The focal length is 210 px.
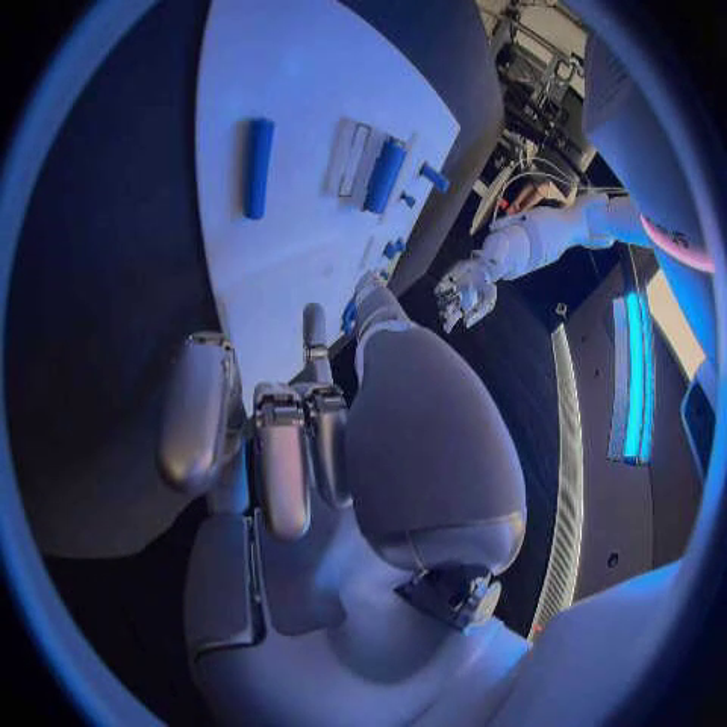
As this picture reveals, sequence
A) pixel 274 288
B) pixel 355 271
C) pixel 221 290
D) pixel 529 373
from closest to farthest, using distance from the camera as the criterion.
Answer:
pixel 221 290 → pixel 274 288 → pixel 355 271 → pixel 529 373

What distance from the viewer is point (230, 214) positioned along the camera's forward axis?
0.343ft

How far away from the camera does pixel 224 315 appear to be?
152 millimetres

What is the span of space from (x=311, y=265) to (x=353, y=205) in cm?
7.2

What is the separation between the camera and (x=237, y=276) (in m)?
0.140

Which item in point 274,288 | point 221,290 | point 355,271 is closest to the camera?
point 221,290

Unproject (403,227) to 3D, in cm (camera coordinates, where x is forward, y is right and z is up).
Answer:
(34.1, 8.3, 20.1)

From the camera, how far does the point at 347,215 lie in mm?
205

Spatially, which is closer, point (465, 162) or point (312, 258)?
point (312, 258)

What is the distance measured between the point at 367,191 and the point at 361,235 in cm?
7.7

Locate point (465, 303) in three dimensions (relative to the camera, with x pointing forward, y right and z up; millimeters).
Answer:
(384, 223, 100)

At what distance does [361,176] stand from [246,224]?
0.361ft

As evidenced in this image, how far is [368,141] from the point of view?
135 mm

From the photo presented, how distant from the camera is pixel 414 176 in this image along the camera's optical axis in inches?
9.47

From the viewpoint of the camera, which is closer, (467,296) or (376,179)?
(376,179)

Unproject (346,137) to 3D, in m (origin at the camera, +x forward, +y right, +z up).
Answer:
(0.126, -0.010, 0.147)

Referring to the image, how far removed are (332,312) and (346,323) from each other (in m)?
0.060

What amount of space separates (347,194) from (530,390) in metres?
1.935

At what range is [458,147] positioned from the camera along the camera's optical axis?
0.938 feet

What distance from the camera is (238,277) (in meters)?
0.142

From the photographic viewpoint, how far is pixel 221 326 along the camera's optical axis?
0.154m

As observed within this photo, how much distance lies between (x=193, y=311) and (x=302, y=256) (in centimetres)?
11.1
